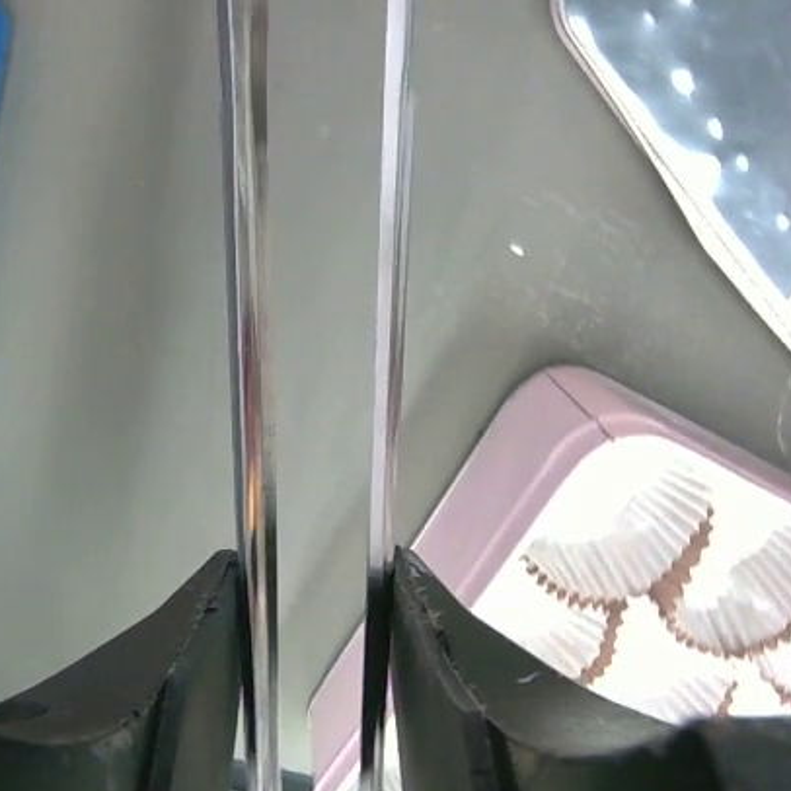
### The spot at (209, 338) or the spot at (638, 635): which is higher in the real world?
spot at (638, 635)

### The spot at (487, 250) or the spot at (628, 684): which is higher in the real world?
spot at (628, 684)

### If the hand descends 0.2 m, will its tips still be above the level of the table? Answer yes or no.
No.

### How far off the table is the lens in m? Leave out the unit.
0.235

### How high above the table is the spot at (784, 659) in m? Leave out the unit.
0.030

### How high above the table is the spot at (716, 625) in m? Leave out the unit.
0.035

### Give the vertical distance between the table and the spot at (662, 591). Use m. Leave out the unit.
0.034

